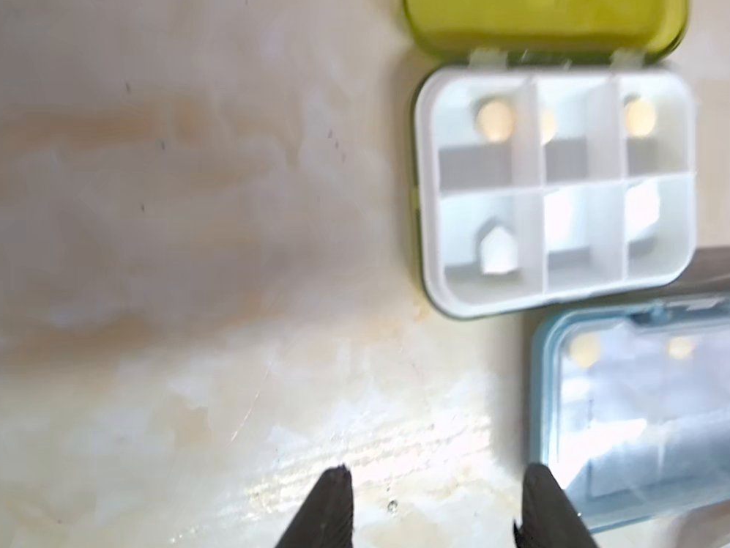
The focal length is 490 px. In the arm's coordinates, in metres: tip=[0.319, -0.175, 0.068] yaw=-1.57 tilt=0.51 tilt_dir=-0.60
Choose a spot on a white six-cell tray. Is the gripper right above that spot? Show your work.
White six-cell tray: at (555, 189)
Where the gripper would land: (369, 394)
Gap right in the image ≈ 0.060 m
Gap up in the image ≈ 0.058 m
Image right, in the arm's axes = (cos(yaw), sin(yaw)) = (cos(-1.57), sin(-1.57)) = (0.001, -1.000)
Image up, in the arm's axes = (-sin(yaw), cos(yaw)) = (1.000, 0.001)
Move = gap right × image right + gap up × image up = 0.060 × (0.001, -1.000) + 0.058 × (1.000, 0.001) = (0.058, -0.060) m
Goal = tip + move = (0.319, -0.175) + (0.058, -0.060) = (0.377, -0.235) m
Length of the move = √(0.058² + (-0.060)²) = 0.083 m
Lined up (within 0.02 m)? 0.083 ≥ 0.02, so no
